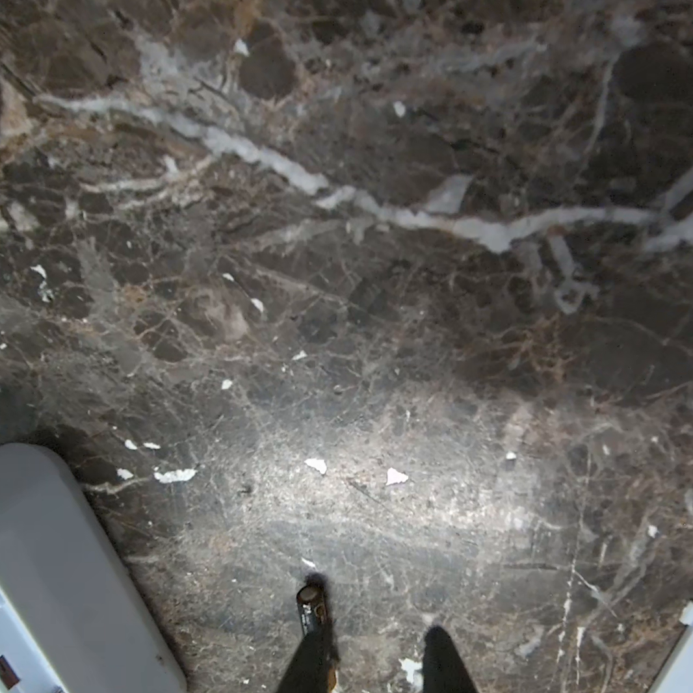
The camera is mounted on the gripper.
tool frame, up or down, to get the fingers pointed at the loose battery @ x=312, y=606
Down

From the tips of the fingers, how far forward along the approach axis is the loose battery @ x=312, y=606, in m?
0.053 meters

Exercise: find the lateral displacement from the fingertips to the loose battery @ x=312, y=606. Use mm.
Left by 23 millimeters

